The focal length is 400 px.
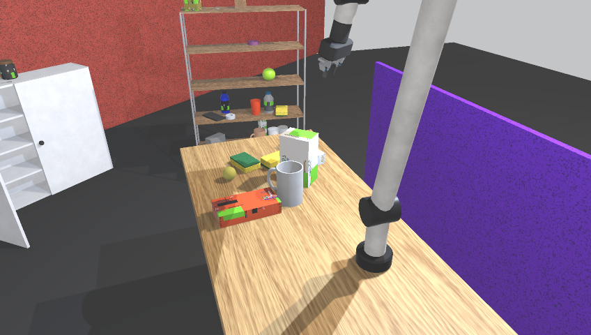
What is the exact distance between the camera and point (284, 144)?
1.187 meters

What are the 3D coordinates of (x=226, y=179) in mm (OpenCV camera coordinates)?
(-218, 39, 1264)

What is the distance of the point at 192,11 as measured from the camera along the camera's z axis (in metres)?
2.113

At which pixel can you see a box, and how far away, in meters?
(301,151), 1.171 meters

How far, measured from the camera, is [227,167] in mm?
1245

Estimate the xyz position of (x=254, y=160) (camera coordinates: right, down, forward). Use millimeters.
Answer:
(-136, -22, 1321)

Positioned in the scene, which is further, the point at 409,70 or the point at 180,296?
the point at 180,296

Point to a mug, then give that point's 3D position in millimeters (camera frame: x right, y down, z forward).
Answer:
(288, 183), at (-18, 43, 1091)

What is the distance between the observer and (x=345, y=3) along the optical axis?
0.891 metres

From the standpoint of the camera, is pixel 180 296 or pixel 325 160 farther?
pixel 180 296

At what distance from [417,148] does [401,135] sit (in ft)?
2.489

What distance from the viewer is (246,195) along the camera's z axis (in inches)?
43.87

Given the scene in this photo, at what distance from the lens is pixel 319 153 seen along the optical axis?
4.413ft

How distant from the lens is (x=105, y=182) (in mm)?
2614

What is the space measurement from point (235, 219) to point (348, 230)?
296mm

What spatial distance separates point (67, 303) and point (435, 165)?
5.304ft

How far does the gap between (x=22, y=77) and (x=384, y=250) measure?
2311mm

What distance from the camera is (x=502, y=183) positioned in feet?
3.560

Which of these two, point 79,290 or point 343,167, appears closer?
point 343,167

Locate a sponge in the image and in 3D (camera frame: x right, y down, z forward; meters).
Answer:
(244,162), at (-0.167, -0.017, 1.313)
